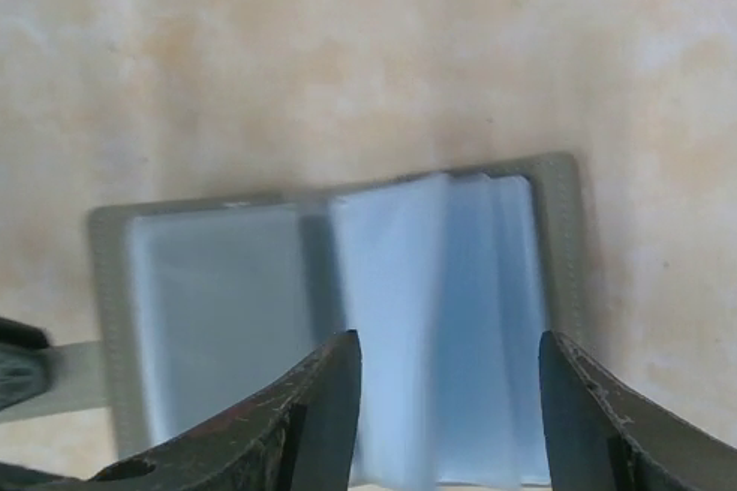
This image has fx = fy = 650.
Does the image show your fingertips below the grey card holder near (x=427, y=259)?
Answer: yes
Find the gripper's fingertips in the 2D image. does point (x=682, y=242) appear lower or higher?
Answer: higher
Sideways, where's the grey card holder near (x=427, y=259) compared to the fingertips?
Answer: left by 0.8 centimeters
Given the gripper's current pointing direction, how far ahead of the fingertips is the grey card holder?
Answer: approximately 5.1 centimeters
